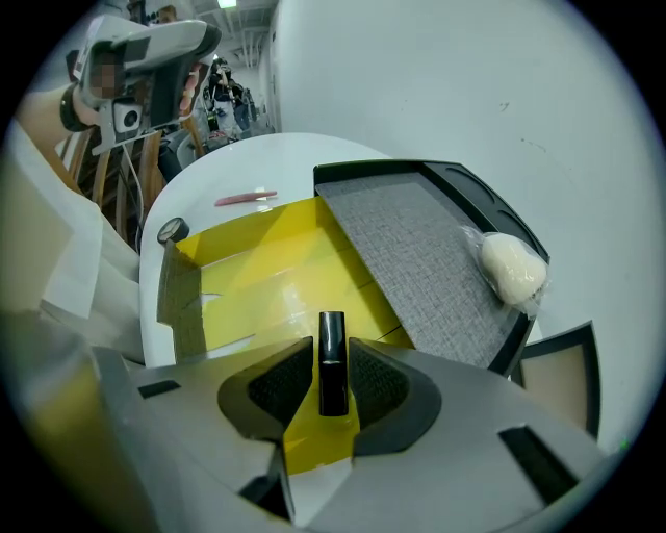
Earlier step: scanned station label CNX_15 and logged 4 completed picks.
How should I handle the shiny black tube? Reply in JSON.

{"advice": "Grip it gently around its sides and keep it upright so it doesn't slip or get scratched."}

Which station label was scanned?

The scanned station label was CNX_15.

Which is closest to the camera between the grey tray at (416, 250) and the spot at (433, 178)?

The grey tray at (416, 250)

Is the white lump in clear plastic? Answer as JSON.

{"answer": "yes"}

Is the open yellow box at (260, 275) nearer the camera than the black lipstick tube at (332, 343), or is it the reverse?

The black lipstick tube

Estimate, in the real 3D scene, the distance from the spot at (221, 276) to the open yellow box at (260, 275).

Roughly 0.047m

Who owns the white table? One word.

Unknown

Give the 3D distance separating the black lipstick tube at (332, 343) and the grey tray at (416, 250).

Roughly 0.093m

